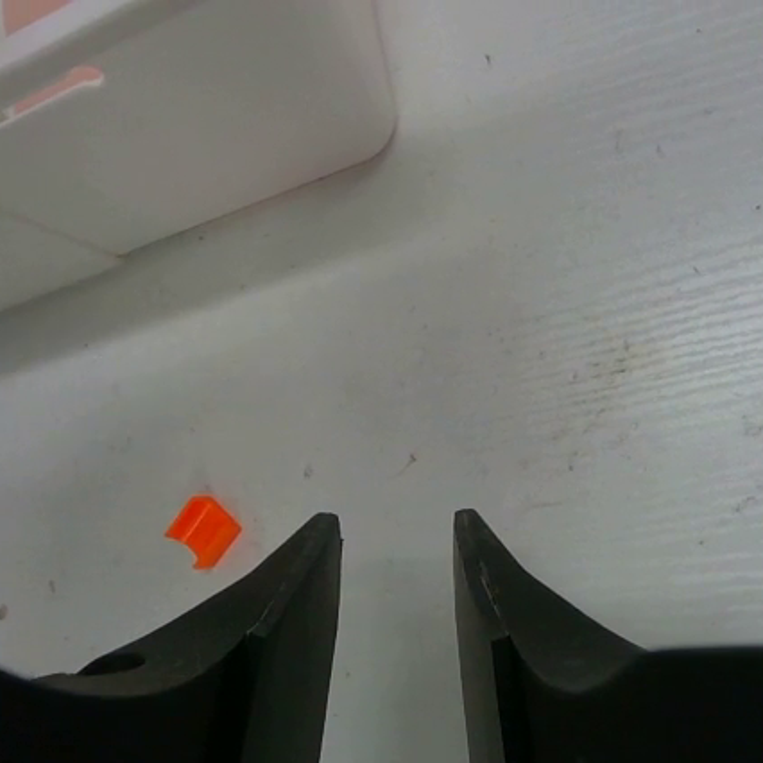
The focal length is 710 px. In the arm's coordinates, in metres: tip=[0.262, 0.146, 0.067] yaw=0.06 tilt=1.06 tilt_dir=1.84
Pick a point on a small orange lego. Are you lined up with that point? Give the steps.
Small orange lego: pixel (205, 527)
Spot straight below the gripper: (465, 529)
Offset right in the image ≈ -0.079 m
Offset up in the image ≈ 0.002 m
Image right, in the arm's axes = (cos(yaw), sin(yaw)) = (cos(0.06), sin(0.06)) = (0.998, 0.060)
Image up, in the arm's axes = (-sin(yaw), cos(yaw)) = (-0.060, 0.998)
Move = offset right * image right + offset up * image up = -0.079 * (0.998, 0.060) + 0.002 * (-0.060, 0.998) = (-0.079, -0.003) m
New position = tip + move = (0.262, 0.146) + (-0.079, -0.003) = (0.183, 0.143) m
Distance to move = sqrt((-0.079)^2 + (-0.003)^2) = 0.079 m
Lined up (within 0.02 m)? 0.079 >= 0.02, so no
